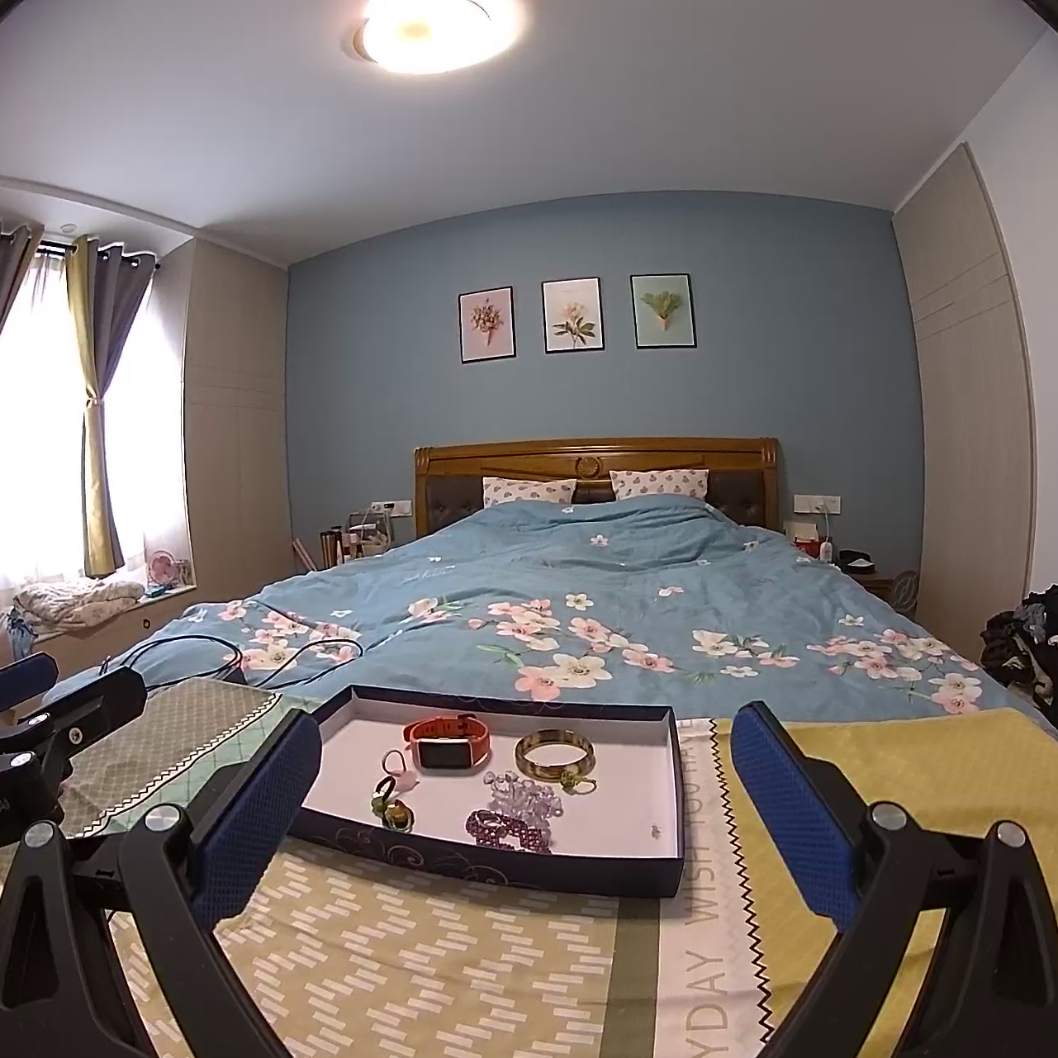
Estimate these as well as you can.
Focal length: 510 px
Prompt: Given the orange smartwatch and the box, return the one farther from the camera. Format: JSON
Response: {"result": "orange smartwatch"}

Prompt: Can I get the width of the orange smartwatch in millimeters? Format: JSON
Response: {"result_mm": 64}

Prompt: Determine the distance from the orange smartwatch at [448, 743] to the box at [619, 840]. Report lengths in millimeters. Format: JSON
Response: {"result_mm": 151}

